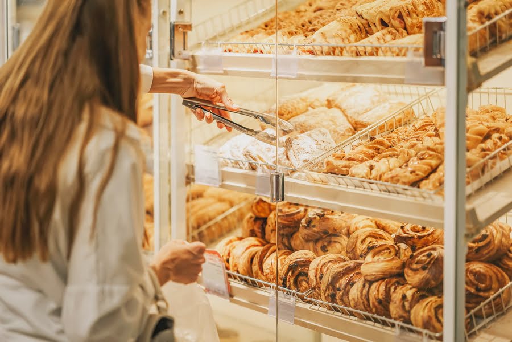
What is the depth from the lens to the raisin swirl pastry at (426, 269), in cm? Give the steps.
Edges: (428, 245), (428, 289)
Physical size across the line of sight ≈ 7.7 cm
Apparent size = 289 - 245 = 44 px
Focal length ≈ 1200 px
Depth = focal length × physical size / apparent size = 1200 × 7.7 / 44 = 210.0 cm
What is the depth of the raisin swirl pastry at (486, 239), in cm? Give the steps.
Edges: (468, 261), (507, 224)
Physical size across the line of sight ≈ 9.9 cm
Apparent size = √((507 - 468)² + (261 - 224)²) = 54 px
Depth = focal length × physical size / apparent size = 1200 × 9.9 / 54 = 220.0 cm
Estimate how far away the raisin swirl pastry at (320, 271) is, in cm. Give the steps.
Edges: (346, 256), (315, 298)
Physical size across the line of sight ≈ 9.9 cm
Apparent size = √((346 - 315)² + (298 - 256)²) = 52 px
Depth = focal length × physical size / apparent size = 1200 × 9.9 / 52 = 228.5 cm
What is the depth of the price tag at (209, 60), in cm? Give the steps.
Edges: (195, 56), (222, 56)
Physical size across the line of sight ≈ 5.7 cm
Apparent size = 222 - 195 = 27 px
Depth = focal length × physical size / apparent size = 1200 × 5.7 / 27 = 253.3 cm
